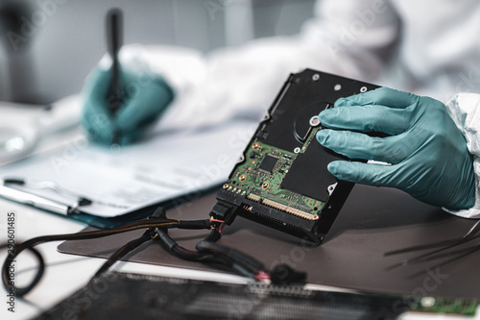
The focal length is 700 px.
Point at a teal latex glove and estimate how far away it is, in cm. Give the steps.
Location: (403, 147)
Opposite edges: (321, 112), (472, 180)
Size in the image = √((472 - 321)² + (180 - 112)²) = 166 px
True size ≈ 13.5 cm
Distance = focal length × true size / size in the image = 700 × 13.5 / 166 = 56.9 cm
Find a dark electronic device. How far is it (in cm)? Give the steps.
Location: (291, 161)
Opposite edges: (268, 225), (324, 73)
Size in the image = √((324 - 268)² + (225 - 73)²) = 162 px
True size ≈ 13.2 cm
Distance = focal length × true size / size in the image = 700 × 13.2 / 162 = 57.0 cm
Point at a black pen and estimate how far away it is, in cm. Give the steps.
Location: (115, 63)
Opposite edges: (114, 8), (115, 143)
Size in the image = √((115 - 114)² + (143 - 8)²) = 135 px
True size ≈ 15.8 cm
Distance = focal length × true size / size in the image = 700 × 15.8 / 135 = 81.9 cm
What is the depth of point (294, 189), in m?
0.560
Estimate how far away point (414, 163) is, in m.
0.571
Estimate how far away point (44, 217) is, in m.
0.634
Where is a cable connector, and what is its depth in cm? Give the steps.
Location: (286, 275)
Opposite edges: (270, 273), (305, 277)
Size in the image = √((305 - 270)² + (277 - 273)²) = 35 px
True size ≈ 2.5 cm
Distance = focal length × true size / size in the image = 700 × 2.5 / 35 = 50.0 cm
